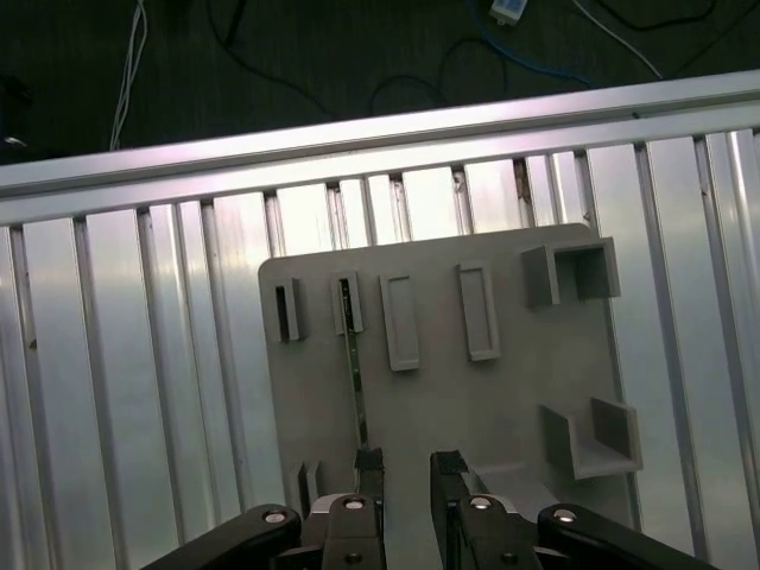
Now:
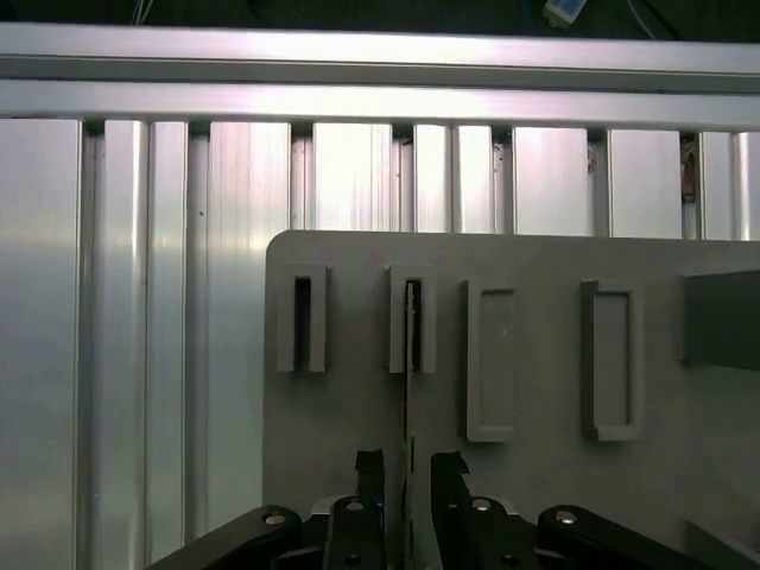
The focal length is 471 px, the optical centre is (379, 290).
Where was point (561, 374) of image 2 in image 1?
[448, 324]
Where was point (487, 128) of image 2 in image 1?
[386, 176]
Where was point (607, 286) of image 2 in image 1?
[466, 266]
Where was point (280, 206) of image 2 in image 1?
[263, 243]
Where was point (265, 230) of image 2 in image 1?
[256, 260]
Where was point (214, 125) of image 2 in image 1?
[215, 199]
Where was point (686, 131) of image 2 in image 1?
[517, 157]
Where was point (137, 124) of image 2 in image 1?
[168, 206]
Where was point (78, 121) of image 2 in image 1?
[133, 209]
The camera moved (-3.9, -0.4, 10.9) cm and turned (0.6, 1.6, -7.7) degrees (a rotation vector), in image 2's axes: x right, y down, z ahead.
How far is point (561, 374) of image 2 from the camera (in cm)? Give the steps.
Same point in image 1: (448, 324)
Lens distortion: small
Without the rotation = (448, 324) rotated by (-0.6, -1.6, 7.7) degrees = (429, 337)
Shift in x = 429 - 561 = -132 px
Pixels from centre = 429 - 379 = 50 px
Depth = (focal length * move right - pixels from centre * move ahead) / shift = (471 * (-3.9) - 50 * 10.9) / (-132) = (-1836.9 - 545) / (-132) = -2381.9 / (-132) = 18.0 cm
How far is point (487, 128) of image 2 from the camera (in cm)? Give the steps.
Same point in image 1: (386, 176)
Lens distortion: small
Without the rotation = (386, 176) rotated by (-0.6, -1.6, 7.7) degrees = (388, 182)
Shift in x = 388 - 487 = -99 px
Pixels from centre = 388 - 379 = 9 px
Depth = (focal length * move right - pixels from centre * move ahead) / shift = (471 * (-3.9) - 9 * 10.9) / (-99) = (-1836.9 - 98.1) / (-99) = -1935 / (-99) = 19.5 cm
